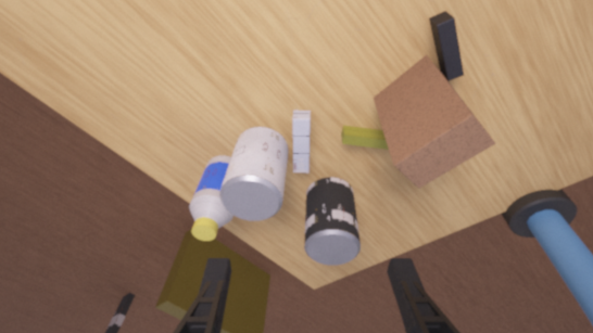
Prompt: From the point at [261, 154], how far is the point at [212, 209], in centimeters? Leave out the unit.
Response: 9.5

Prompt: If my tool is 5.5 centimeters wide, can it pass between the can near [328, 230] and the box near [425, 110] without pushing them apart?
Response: yes

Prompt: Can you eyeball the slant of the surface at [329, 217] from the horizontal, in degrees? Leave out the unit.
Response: 90

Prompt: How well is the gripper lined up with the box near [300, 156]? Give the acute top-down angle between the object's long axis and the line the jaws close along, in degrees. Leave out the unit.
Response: 88

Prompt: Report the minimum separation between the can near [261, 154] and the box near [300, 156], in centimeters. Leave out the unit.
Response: 0.8

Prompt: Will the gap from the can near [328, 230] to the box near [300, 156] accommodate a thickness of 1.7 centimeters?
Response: yes

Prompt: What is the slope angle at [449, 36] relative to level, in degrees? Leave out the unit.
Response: 0

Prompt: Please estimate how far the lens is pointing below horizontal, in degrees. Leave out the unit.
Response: 51

